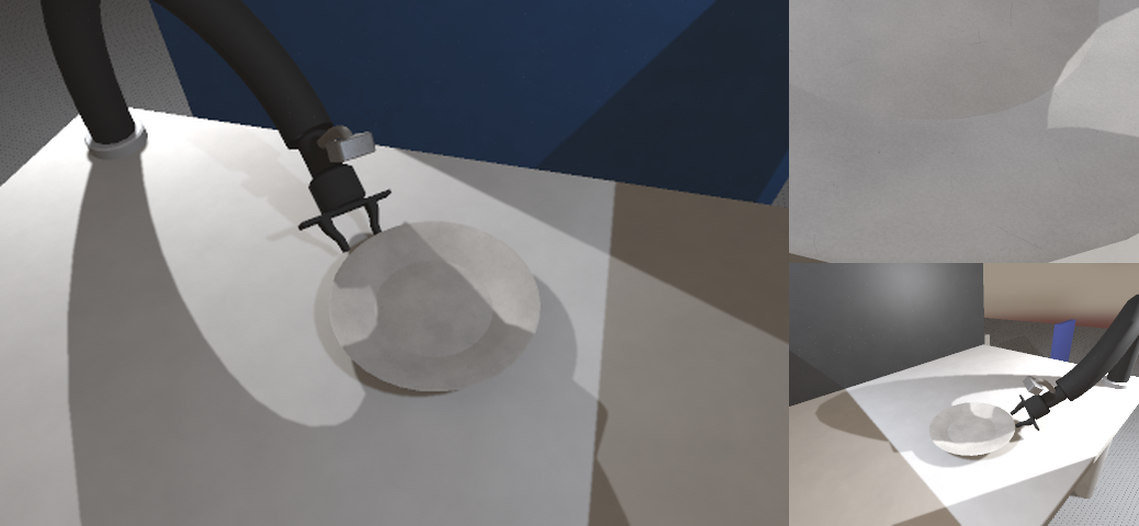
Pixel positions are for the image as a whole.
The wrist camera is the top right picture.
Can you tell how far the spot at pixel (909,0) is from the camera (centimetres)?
17.0 centimetres
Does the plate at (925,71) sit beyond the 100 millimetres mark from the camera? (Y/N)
Y
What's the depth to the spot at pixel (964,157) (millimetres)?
132 millimetres
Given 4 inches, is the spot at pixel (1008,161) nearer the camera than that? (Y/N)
N
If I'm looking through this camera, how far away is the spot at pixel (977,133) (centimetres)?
14.2 centimetres
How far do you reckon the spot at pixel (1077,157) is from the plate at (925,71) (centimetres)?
5.1 centimetres
